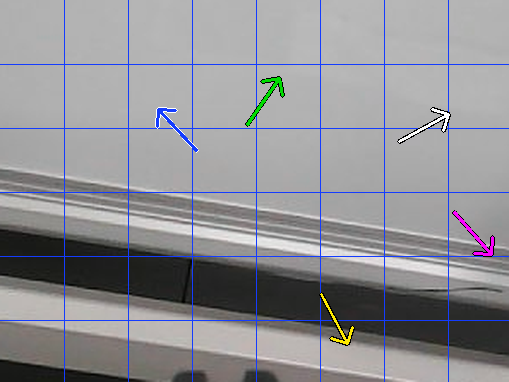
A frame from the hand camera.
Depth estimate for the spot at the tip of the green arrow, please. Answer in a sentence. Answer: Seen from the camera, the spot at the tip of the green arrow lies at a depth of 22.3 cm.
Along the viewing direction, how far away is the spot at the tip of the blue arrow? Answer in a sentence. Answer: From the lens, the spot at the tip of the blue arrow is about 23.1 cm away.
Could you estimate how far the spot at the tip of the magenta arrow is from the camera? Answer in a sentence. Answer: The z-distance from the camera to the spot at the tip of the magenta arrow is 25.1 cm.
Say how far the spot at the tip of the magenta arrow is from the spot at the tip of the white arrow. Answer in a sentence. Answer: The distance separating the spot at the tip of the magenta arrow and the spot at the tip of the white arrow is roughly 4.9 cm.
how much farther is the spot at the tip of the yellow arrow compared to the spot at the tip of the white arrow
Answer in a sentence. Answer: The additional distance from the camera to the spot at the tip of the yellow arrow, beyond the spot at the tip of the white arrow, is 4.6 cm.
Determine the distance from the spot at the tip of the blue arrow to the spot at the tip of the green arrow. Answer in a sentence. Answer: The spot at the tip of the blue arrow and the spot at the tip of the green arrow are 3.5 cm apart.
